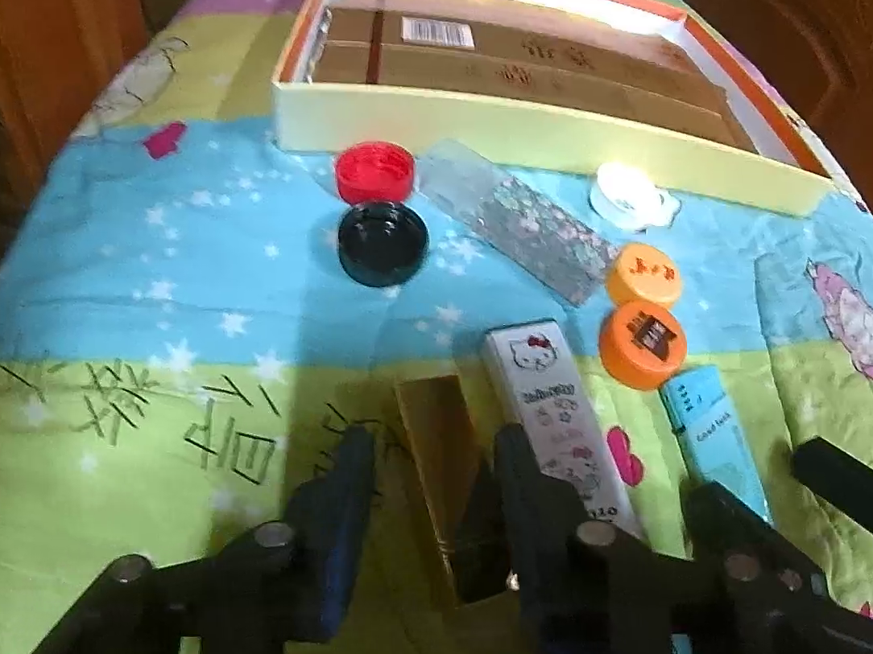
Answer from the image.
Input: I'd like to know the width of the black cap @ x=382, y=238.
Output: 3.0 centimetres
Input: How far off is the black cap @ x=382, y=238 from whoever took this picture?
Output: 16.0 centimetres
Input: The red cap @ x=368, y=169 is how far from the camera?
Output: 17.9 centimetres
